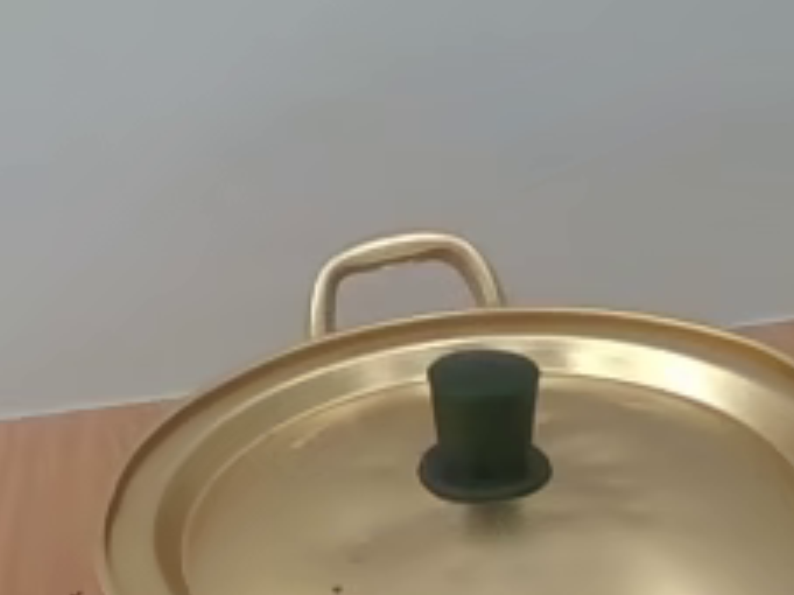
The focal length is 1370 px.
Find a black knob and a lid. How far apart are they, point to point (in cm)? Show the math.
Black knob: at (477, 460), depth: about 27.7 cm
Lid: at (449, 530), depth: about 27.2 cm
Offset across the image: about 1.5 cm
Depth offset = 27.7 - 27.2 = 0.5 cm
Total distance = sqrt(offset across the image^2 + depth offset^2) = sqrt(1.5^2 + 0.5^2) = 1.6 cm
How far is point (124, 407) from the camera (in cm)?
49.4
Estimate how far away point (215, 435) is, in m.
0.318
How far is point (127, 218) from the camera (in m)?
0.464
